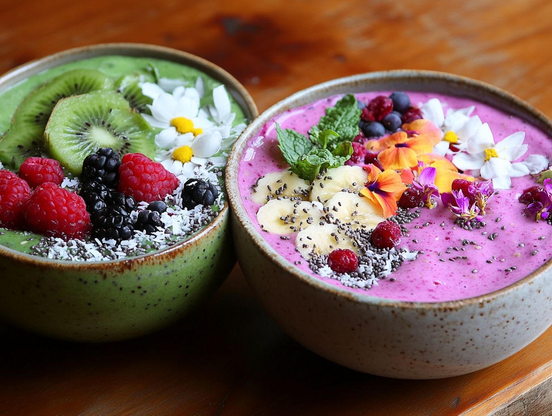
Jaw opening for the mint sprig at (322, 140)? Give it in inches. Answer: 1.3 inches
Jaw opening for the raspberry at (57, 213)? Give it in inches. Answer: 0.8 inches
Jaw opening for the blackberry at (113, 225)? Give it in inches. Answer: 0.7 inches
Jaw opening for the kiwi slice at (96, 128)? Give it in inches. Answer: 1.9 inches
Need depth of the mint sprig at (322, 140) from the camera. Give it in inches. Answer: 17.6 inches
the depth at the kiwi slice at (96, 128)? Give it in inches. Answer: 18.2 inches
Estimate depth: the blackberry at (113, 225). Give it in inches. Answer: 15.9 inches
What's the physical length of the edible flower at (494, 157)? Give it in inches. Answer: 1.6 inches
